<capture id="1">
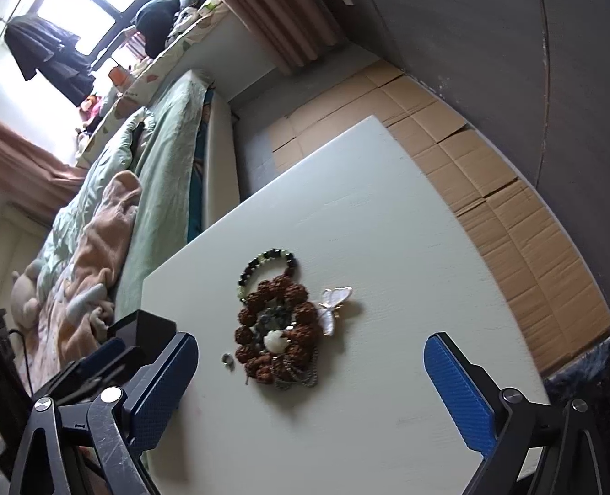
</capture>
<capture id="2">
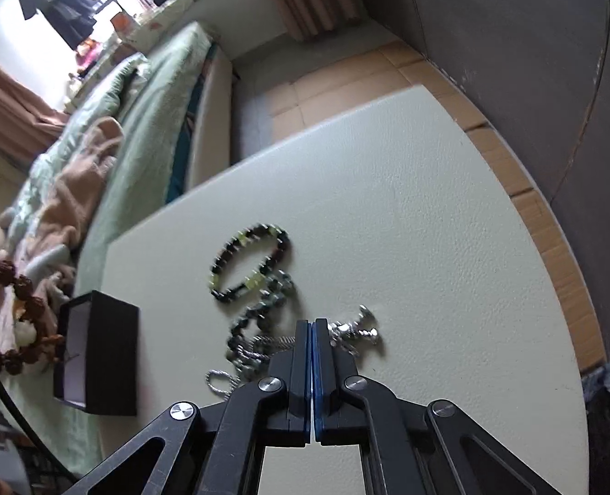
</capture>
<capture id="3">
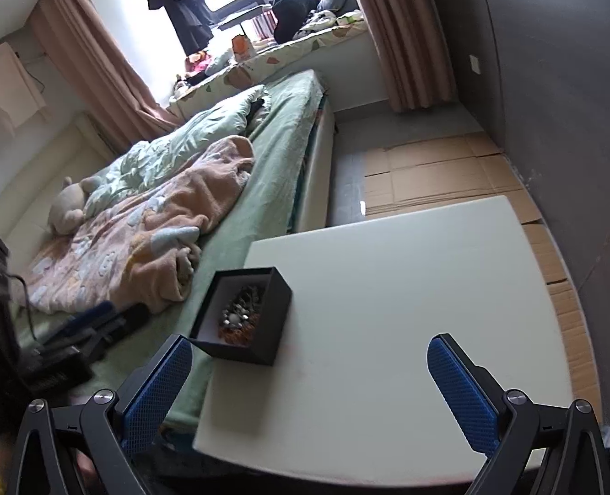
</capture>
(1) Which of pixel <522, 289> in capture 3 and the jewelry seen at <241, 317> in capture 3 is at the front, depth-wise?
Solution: Pixel <522, 289> in capture 3.
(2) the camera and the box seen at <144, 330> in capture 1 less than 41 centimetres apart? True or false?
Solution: True.
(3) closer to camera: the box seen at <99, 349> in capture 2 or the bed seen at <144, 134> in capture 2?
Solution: The box.
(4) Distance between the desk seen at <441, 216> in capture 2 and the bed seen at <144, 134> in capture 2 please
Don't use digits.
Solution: Sixty-one centimetres.
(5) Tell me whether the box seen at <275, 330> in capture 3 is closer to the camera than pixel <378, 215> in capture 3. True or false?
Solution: True.
